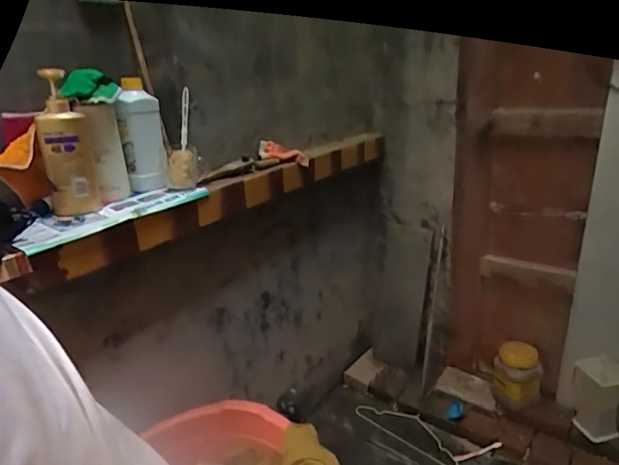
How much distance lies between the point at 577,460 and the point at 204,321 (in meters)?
1.31

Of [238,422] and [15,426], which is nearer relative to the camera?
[15,426]

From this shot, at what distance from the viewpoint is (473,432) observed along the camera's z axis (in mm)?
1639

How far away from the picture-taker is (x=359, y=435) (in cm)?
164.5

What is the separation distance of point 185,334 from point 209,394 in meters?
0.24

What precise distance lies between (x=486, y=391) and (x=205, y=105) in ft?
4.99

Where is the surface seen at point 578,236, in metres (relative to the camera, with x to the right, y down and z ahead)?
(0.951, 0.013, 1.553)

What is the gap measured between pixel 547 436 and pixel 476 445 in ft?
0.84

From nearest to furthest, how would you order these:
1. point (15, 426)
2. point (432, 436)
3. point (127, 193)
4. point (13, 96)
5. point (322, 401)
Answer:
point (15, 426), point (13, 96), point (127, 193), point (432, 436), point (322, 401)

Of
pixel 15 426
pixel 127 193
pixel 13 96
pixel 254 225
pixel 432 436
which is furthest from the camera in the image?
pixel 432 436

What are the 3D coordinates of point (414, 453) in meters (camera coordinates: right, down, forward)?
(0.370, 0.775, 1.542)

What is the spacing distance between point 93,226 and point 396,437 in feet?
4.32

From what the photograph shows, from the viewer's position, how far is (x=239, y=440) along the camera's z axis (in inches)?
42.40

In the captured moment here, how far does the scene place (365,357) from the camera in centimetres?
203.0

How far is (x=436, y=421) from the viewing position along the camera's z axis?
168.5 centimetres

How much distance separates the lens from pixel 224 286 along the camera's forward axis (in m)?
1.28

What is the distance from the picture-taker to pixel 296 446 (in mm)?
1002

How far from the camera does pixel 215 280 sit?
1.23 metres

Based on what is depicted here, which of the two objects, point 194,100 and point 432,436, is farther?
point 432,436

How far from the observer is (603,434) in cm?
149.5

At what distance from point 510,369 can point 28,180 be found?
161.2cm

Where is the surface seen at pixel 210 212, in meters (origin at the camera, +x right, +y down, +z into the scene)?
(-0.236, -0.049, 1.047)
